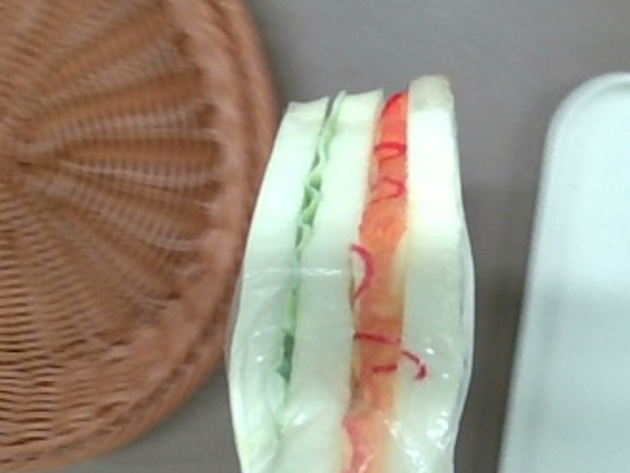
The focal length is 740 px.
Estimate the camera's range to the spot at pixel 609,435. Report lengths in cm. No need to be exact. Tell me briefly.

Approximately 36 cm.

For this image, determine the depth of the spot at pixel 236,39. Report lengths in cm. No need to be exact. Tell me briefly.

Looks like 31 cm.

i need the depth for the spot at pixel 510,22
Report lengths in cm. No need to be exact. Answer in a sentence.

It's 35 cm away.

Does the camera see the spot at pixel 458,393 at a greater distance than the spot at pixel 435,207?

No.

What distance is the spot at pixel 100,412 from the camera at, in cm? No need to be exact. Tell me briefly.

Somewhere near 35 cm.

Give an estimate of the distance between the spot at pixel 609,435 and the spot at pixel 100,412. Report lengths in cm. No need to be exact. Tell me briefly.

25 cm

